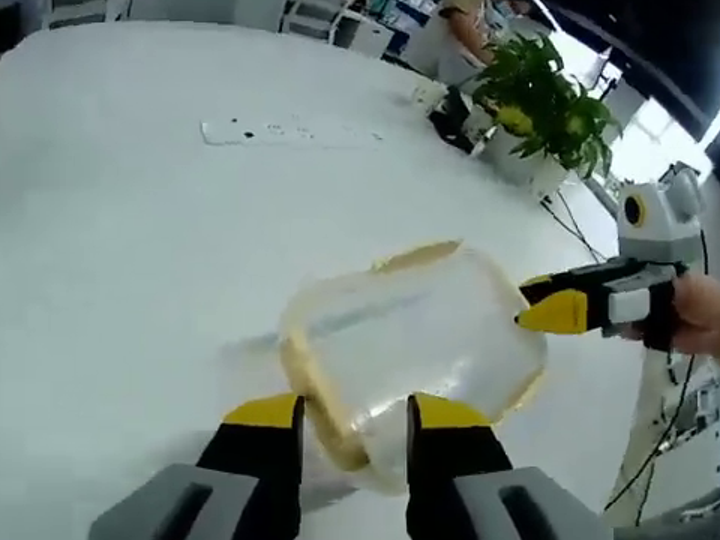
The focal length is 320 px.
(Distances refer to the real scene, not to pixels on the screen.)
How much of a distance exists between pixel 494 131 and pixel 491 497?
0.748 metres

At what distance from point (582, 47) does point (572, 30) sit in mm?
366

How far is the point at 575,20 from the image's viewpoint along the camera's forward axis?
10.810 feet

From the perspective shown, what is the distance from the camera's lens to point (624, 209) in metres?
0.188

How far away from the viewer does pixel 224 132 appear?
1.008ft

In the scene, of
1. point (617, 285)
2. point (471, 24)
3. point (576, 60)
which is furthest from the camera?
point (576, 60)

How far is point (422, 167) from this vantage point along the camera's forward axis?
459 mm

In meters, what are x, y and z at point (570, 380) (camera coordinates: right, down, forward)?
(0.252, 0.136, 0.303)

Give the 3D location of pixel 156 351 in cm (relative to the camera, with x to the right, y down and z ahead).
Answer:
(-12.1, 5.1, 15.8)

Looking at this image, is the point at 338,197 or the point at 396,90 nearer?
the point at 338,197

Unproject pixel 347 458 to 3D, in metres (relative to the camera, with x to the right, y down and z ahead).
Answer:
(-0.005, 0.073, 0.108)

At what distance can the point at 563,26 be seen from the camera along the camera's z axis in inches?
140.30

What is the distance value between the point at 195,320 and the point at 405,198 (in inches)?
10.99

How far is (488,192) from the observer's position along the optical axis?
1.707ft

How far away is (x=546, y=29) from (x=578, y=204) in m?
5.948

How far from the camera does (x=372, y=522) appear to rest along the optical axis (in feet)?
0.482

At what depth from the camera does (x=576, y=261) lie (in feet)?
1.781

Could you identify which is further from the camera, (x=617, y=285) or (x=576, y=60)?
(x=576, y=60)

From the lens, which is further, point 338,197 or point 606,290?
point 338,197

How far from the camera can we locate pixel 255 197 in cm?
26.9

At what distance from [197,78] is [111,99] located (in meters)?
0.142

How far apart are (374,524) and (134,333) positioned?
186 mm

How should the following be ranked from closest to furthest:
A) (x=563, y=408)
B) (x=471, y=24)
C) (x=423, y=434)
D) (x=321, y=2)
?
(x=423, y=434)
(x=563, y=408)
(x=471, y=24)
(x=321, y=2)
